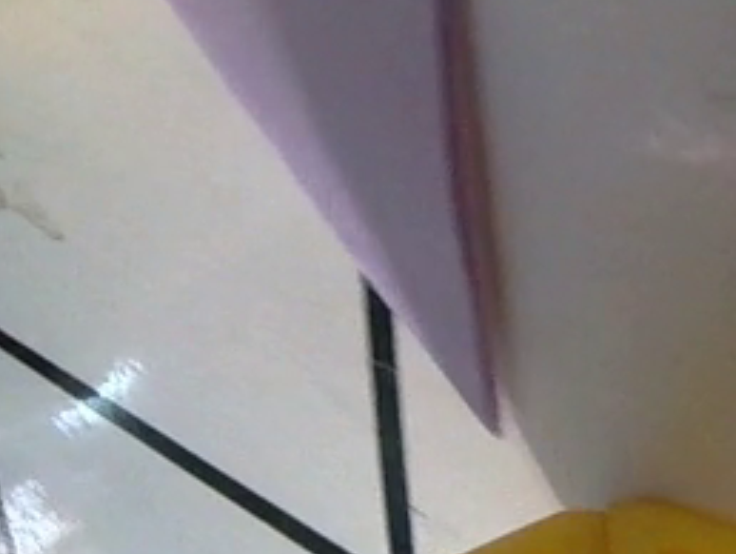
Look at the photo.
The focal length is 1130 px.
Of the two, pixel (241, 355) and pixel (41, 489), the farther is pixel (41, 489).
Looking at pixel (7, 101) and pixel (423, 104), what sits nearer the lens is pixel (423, 104).
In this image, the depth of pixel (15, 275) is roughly 16.4 centimetres.
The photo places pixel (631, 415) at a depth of 8.8 centimetres.
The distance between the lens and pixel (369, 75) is 9.4 centimetres.
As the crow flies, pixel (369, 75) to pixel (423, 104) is 0.6 centimetres.
